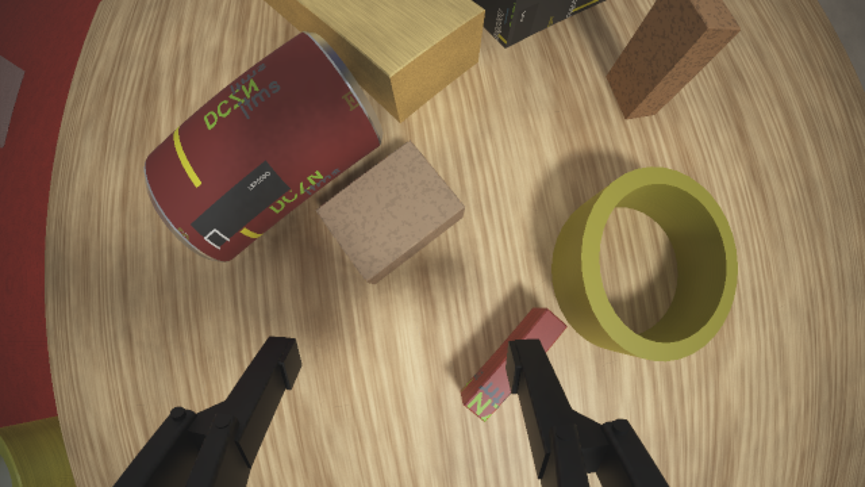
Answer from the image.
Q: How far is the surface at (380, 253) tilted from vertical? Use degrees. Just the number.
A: 90
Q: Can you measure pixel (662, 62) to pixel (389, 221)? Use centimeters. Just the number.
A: 17
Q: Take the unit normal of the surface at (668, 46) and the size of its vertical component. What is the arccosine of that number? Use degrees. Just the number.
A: 90
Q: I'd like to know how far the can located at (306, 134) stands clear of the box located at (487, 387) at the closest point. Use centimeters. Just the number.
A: 11
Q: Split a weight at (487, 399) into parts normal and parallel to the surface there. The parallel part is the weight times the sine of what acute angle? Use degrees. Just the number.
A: 0
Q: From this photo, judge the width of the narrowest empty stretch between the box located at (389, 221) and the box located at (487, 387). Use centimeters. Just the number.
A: 6
